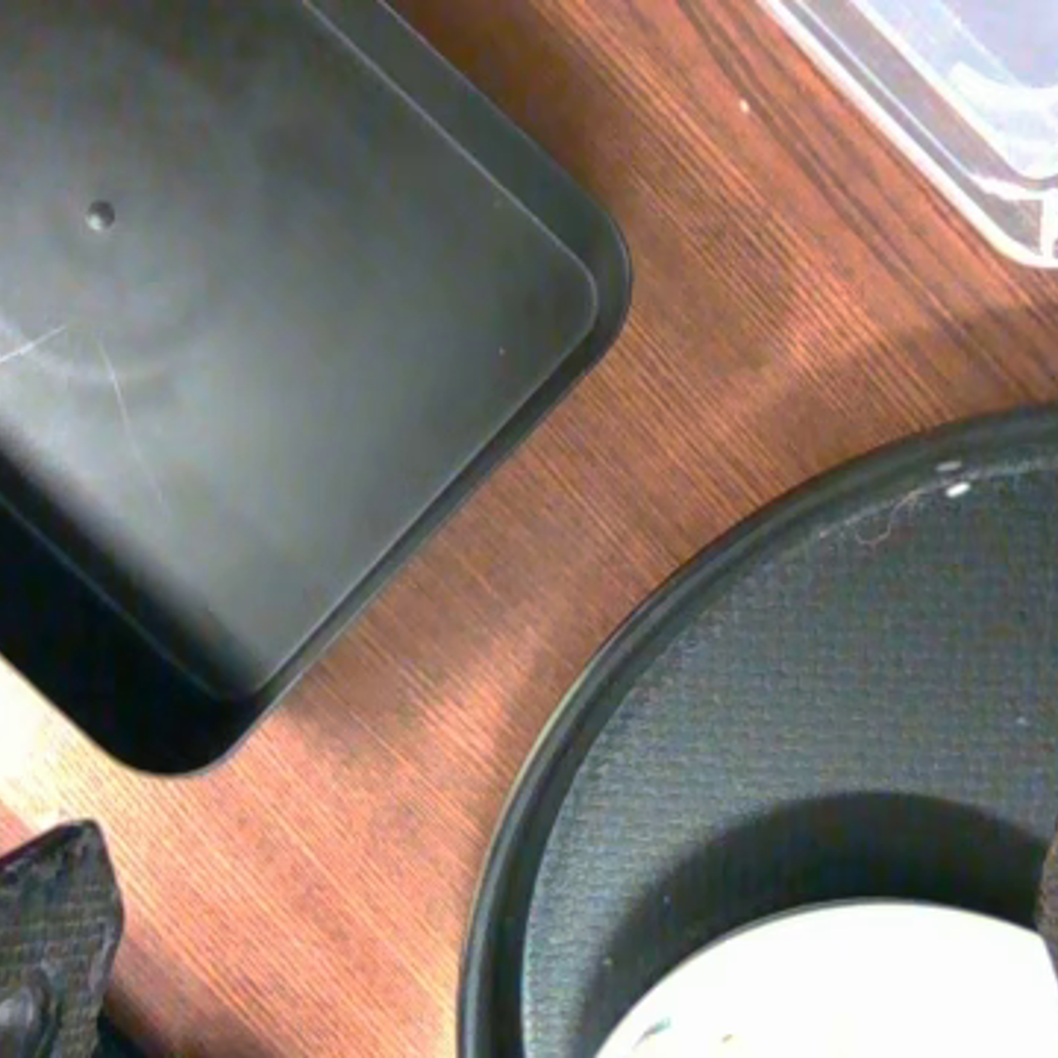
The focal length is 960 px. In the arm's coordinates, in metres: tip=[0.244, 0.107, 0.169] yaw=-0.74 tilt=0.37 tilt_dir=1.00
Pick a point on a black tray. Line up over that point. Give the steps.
Black tray: pixel (145, 283)
Spot straight below the gripper: (626, 595)
Error right in the image ≈ -0.138 m
Error up in the image ≈ 0.088 m
Image right, in the arm's axes = (cos(yaw), sin(yaw)) = (cos(-0.74), sin(-0.74)) = (0.738, -0.674)
Image up, in the arm's axes = (-sin(yaw), cos(yaw)) = (0.674, 0.738)
Move = error right · image right + error up · image up = -0.138 · (0.738, -0.674) + 0.088 · (0.674, 0.738) = (-0.043, 0.158) m
Target = tip + move = (0.244, 0.107) + (-0.043, 0.158) = (0.201, 0.265) m
Distance to move = √((-0.043)² + 0.158²) = 0.164 m
Already lined up (within 0.02 m)? 0.164 ≥ 0.02, so no
